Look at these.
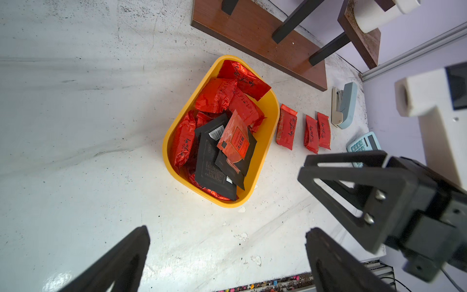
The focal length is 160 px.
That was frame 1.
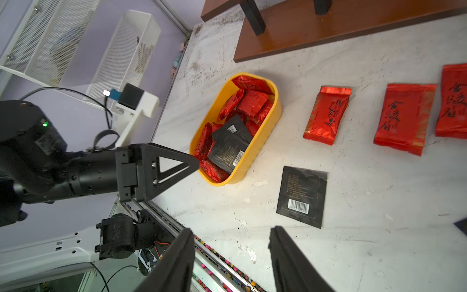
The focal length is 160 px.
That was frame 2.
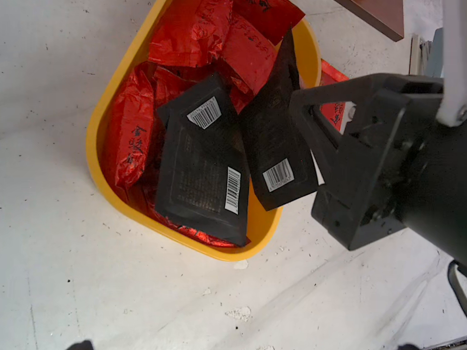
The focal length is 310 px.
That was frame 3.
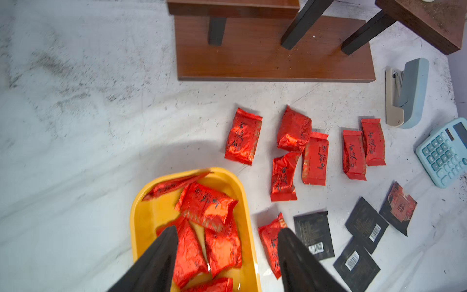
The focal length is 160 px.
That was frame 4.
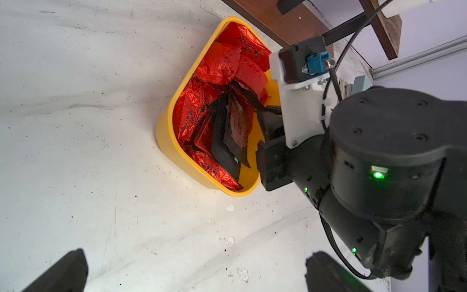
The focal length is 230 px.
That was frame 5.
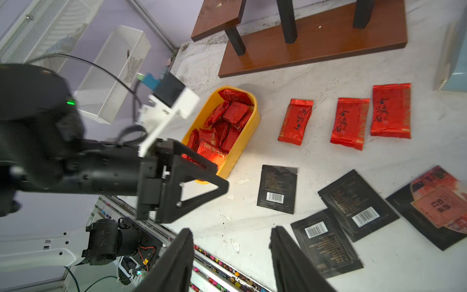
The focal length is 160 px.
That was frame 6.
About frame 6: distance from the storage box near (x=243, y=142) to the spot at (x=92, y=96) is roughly 557 millimeters
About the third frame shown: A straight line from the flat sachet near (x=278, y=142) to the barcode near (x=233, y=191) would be 54 millimeters long.
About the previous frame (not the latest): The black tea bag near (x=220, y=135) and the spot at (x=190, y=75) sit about 80 millimeters from each other.
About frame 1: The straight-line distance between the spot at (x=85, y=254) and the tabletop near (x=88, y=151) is 127 millimeters.
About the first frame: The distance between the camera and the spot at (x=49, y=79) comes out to 227 millimeters.
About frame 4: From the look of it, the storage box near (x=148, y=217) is 265 millimeters from the camera.
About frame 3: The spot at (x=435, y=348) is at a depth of 526 millimeters.
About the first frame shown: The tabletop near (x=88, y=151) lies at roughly 233 millimeters from the camera.
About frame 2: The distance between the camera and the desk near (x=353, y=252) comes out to 248 millimeters.
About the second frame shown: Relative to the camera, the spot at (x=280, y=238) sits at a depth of 84 millimeters.
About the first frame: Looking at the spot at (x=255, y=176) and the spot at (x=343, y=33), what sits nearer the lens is the spot at (x=255, y=176).
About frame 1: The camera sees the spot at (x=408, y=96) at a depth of 128 millimeters.
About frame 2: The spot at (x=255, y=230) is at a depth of 337 millimeters.
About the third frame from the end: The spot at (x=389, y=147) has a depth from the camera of 410 millimeters.
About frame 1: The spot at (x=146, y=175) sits 262 millimeters from the camera.
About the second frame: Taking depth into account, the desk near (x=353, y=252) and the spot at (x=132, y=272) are 602 millimeters apart.
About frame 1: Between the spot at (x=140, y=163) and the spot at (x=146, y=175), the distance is 20 millimeters.
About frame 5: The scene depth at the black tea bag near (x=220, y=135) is 297 millimeters.
